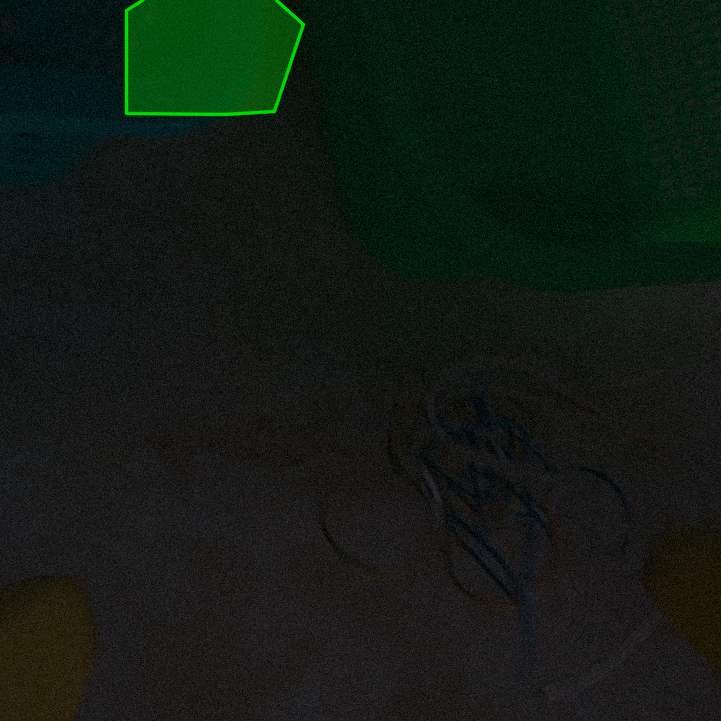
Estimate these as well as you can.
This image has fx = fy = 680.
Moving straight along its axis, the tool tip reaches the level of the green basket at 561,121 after 0.328 meters.
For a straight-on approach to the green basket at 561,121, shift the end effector 0.081 meters right and 0.030 meters up.
